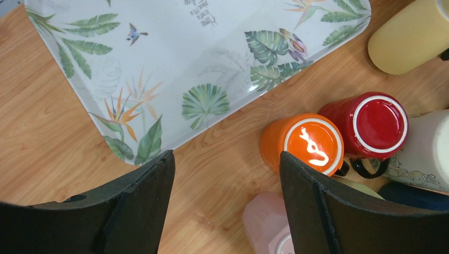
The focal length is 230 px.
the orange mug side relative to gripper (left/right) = Right
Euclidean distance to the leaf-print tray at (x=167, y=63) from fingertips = 9.3 inches
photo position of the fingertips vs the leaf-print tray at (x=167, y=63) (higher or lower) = Lower
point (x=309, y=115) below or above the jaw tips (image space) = Above
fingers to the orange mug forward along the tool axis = 3.2 inches
